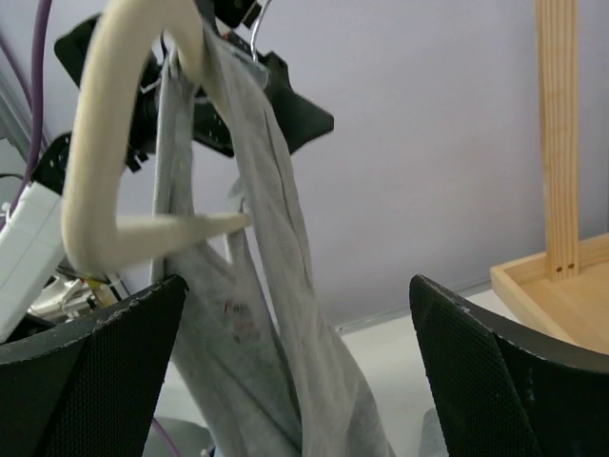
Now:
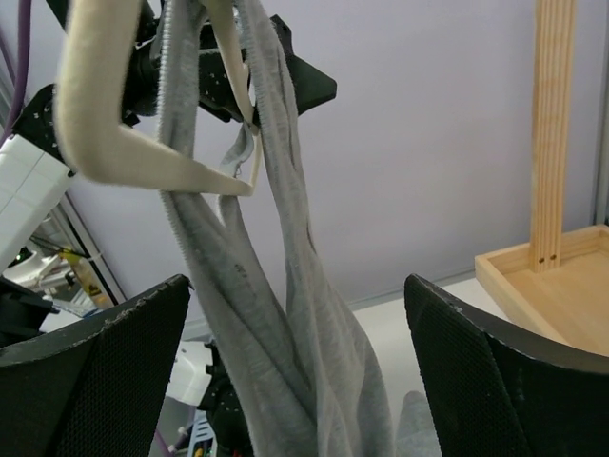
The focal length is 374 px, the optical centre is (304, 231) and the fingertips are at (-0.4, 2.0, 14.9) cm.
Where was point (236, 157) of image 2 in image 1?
[241, 190]
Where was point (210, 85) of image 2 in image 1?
[213, 126]
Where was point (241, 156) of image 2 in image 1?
[244, 192]
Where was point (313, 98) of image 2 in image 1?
[311, 133]
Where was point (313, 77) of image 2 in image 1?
[310, 113]
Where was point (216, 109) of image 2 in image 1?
[220, 147]
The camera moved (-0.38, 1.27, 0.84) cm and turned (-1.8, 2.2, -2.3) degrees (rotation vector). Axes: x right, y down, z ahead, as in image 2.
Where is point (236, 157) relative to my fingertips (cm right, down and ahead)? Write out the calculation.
Match in image 1: (241, 190)
Lens distortion: small
Corrected for the turn = (241, 190) rotated by (1.8, -2.2, 2.3) degrees = (228, 175)
Shift in y = 175 - 157 = 18 px
Pixels from centre = 175 - 231 = -56 px
Depth = (focal length * move down - pixels from centre * move ahead) / shift = (374 * 1.27 - (-56) * 0.84) / 18 = (474.98 - (-47.04)) / 18 = 522.02 / 18 = 29.0 cm
Right of the camera = (x - centre x) * depth / focal length = (236 - 304) * 29.0 / 374 = -5.3 cm
Down from the camera = (y - centre y) * depth / focal length = (157 - 231) * 29.0 / 374 = -5.7 cm
Offset = (right, down, depth) - fingertips = (-5.3, -5.7, 29.0) - (-0.4, 2.0, 14.9) = (-4.9, -7.7, 14.1) cm
Between the fingers? no
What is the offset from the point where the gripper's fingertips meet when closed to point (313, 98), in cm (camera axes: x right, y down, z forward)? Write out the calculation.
Match in image 1: (311, 133)
Lens distortion: small
Corrected for the turn = (311, 133) rotated by (1.8, -2.2, 2.3) degrees = (301, 120)
Shift in y = 120 - 98 = 22 px
Pixels from centre = 120 - 231 = -111 px
Depth = (focal length * move down - pixels from centre * move ahead) / shift = (374 * 1.27 - (-111) * 0.84) / 22 = (474.98 - (-93.24)) / 22 = 568.22 / 22 = 25.8 cm
Right of the camera = (x - centre x) * depth / focal length = (313 - 304) * 25.8 / 374 = 0.6 cm
Down from the camera = (y - centre y) * depth / focal length = (98 - 231) * 25.8 / 374 = -9.2 cm
Offset = (right, down, depth) - fingertips = (0.6, -9.2, 25.8) - (-0.4, 2.0, 14.9) = (1.0, -11.2, 10.9) cm
Between the fingers? no
